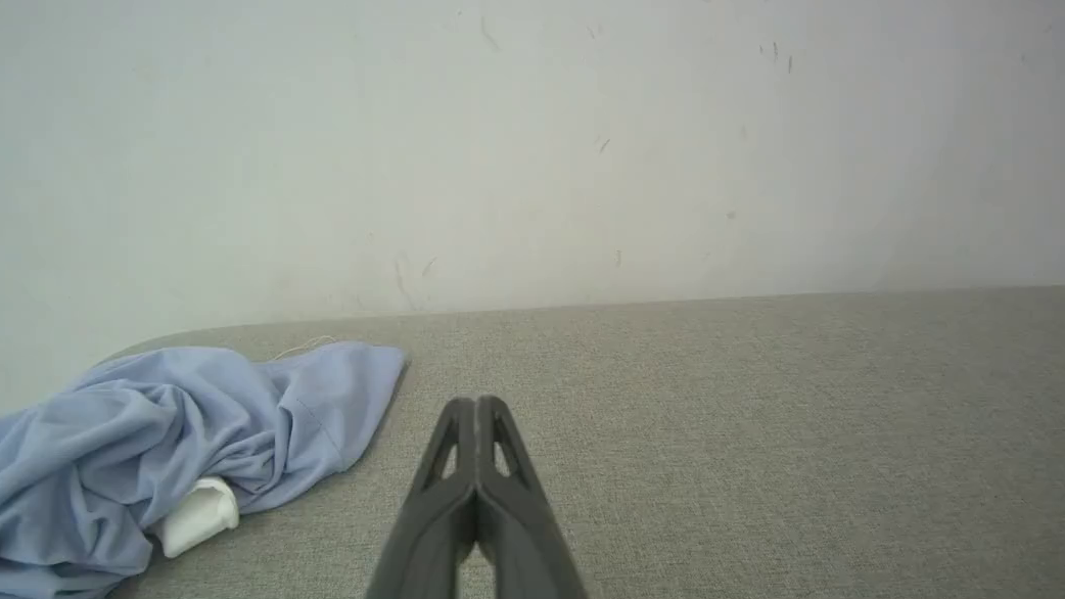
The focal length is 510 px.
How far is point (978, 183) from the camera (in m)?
0.560
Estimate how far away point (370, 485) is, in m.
0.291
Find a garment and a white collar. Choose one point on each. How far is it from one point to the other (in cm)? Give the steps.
Garment: at (98, 475), depth ~ 23.6 cm
White collar: at (198, 516), depth ~ 25.5 cm
Difference across the image ~ 4.6 cm
Depth difference = 25.5 - 23.6 = 1.9 cm
Total distance = sqrt(difference across the image**2 + depth difference**2) = sqrt(4.6**2 + 1.9**2) = 5.0 cm
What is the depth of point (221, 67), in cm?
48.7
